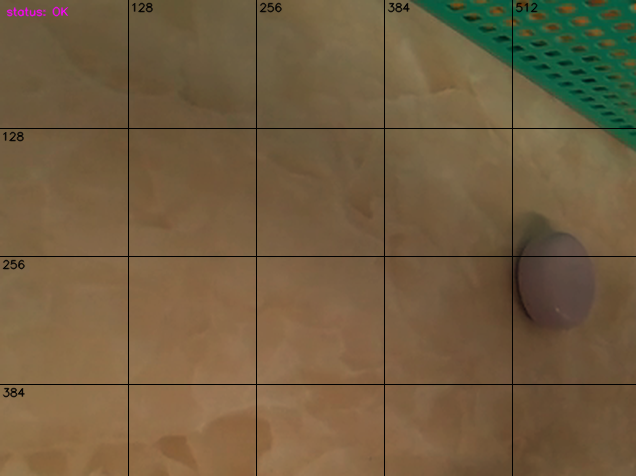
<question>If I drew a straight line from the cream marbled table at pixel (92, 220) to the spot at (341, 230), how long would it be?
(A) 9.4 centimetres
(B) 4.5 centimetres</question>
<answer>A</answer>
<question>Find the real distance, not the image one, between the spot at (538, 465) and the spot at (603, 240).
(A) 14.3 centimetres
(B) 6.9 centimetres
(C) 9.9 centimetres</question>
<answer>A</answer>
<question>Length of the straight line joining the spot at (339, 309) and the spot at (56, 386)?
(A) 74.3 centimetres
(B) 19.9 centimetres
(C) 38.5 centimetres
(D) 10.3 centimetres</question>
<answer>D</answer>
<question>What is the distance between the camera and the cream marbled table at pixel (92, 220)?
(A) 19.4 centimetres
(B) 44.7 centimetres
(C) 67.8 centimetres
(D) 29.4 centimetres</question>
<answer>A</answer>
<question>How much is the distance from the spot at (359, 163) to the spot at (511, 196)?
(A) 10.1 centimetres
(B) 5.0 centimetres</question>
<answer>A</answer>
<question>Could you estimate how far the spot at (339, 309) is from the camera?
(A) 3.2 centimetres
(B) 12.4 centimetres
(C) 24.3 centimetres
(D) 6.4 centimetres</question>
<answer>C</answer>
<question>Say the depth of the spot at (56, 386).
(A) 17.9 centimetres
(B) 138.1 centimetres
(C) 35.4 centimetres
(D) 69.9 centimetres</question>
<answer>A</answer>
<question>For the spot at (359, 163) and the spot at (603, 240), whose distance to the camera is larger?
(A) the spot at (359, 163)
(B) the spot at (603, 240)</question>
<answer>B</answer>
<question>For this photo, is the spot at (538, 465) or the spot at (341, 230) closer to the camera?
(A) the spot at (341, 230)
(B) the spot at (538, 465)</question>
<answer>A</answer>
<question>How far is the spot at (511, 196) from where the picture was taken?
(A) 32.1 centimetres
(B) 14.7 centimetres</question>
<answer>A</answer>
